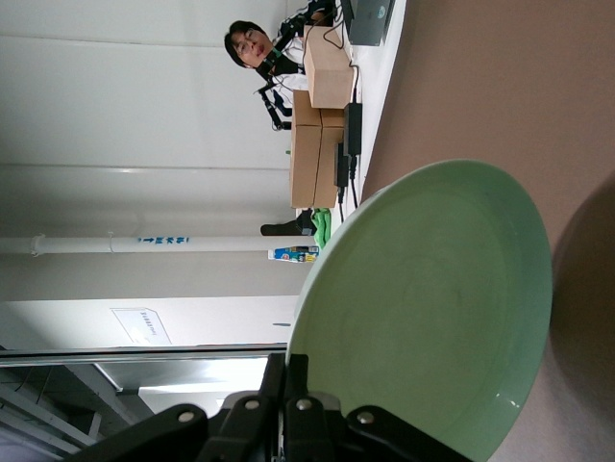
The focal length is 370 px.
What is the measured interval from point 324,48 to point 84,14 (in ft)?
5.73

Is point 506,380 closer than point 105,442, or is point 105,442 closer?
point 105,442

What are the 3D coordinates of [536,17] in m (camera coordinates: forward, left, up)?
(0.244, -0.149, 0.143)

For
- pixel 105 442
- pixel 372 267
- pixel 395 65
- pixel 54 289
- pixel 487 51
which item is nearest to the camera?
pixel 105 442

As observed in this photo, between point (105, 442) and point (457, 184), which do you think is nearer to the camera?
point (105, 442)

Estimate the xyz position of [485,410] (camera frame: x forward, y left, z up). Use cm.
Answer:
(21.0, -10.0, -10.0)

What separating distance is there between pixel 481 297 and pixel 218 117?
2.44 meters

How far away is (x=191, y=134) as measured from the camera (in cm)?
248.6

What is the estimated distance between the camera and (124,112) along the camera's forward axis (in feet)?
7.71

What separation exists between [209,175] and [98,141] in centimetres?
75.4

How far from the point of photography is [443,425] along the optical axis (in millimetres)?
208

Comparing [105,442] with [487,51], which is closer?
[105,442]

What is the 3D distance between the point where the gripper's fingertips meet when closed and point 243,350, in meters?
1.19

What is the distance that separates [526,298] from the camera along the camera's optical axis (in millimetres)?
209

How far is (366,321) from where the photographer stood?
0.18 m

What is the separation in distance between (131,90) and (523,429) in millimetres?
2565

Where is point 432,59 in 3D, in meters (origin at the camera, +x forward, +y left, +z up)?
(0.405, -0.134, 0.192)

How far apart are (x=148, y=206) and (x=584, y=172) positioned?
3024 mm

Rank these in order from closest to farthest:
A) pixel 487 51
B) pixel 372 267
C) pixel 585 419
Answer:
pixel 372 267, pixel 585 419, pixel 487 51

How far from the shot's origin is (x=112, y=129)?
7.952 feet

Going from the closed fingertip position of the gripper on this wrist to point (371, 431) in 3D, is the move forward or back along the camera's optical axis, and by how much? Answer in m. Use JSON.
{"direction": "back", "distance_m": 0.062}

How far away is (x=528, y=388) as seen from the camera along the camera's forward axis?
0.21m

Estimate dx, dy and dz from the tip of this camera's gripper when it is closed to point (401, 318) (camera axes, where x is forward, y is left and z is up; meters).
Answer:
(0.023, -0.056, 0.021)

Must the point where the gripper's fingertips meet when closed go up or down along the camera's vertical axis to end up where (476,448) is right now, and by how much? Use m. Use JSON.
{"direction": "down", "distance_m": 0.054}

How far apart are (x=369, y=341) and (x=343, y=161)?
0.76 meters

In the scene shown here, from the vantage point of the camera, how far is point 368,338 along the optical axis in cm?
18.2

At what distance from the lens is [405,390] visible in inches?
7.76
